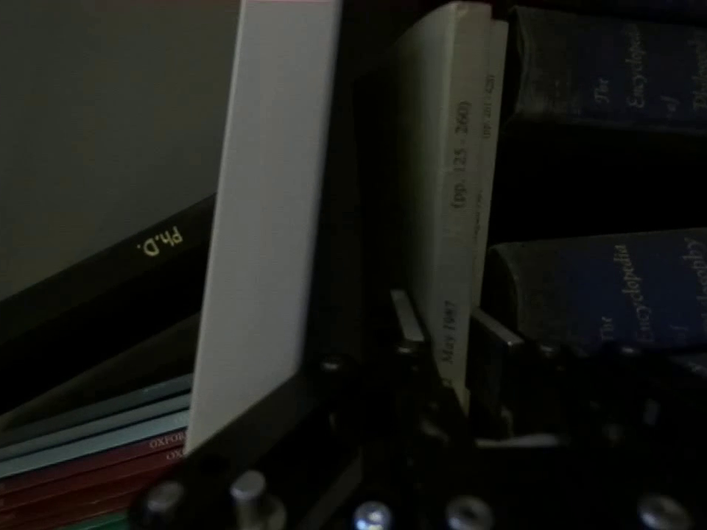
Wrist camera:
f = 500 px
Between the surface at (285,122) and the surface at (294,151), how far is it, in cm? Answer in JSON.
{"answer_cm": 0.7}
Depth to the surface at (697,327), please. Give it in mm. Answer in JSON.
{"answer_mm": 194}
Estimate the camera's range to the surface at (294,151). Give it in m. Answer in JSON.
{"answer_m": 0.119}
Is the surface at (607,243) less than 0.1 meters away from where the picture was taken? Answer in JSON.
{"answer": false}
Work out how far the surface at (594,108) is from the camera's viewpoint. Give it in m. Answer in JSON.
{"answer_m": 0.203}
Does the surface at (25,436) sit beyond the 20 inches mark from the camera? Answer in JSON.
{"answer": false}
